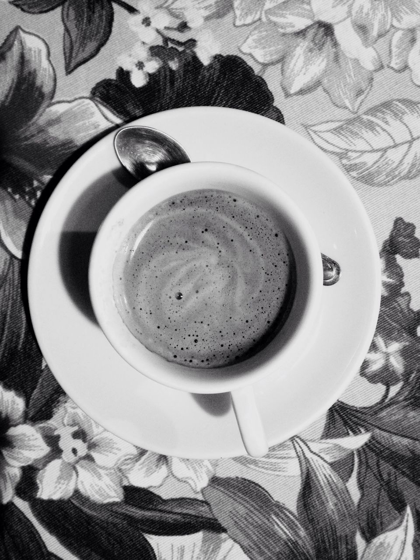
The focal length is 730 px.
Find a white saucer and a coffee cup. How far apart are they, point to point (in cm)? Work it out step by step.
White saucer: pixel (165, 404), depth ≈ 30.8 cm
Coffee cup: pixel (208, 283), depth ≈ 30.4 cm
Difference across the image ≈ 5.4 cm
Depth difference = 30.8 - 30.4 = 0.4 cm
Total distance = sqrt(difference across the image^2 + depth difference^2) = sqrt(5.4^2 + 0.4^2) = 5.4 cm
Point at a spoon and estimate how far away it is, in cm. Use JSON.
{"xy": [167, 154], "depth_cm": 29.8}
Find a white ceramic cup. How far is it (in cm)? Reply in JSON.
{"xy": [250, 365], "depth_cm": 28.8}
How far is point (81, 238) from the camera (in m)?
0.303
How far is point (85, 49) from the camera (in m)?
0.320
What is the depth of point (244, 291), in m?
0.304
